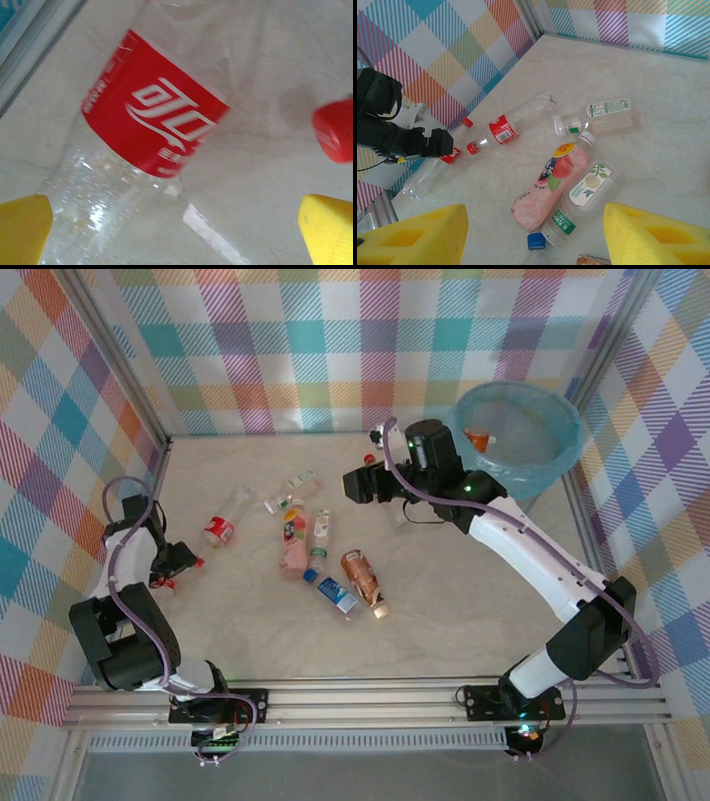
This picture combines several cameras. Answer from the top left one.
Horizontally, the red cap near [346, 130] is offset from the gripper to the right.
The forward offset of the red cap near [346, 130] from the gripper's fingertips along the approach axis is 2.7 centimeters.
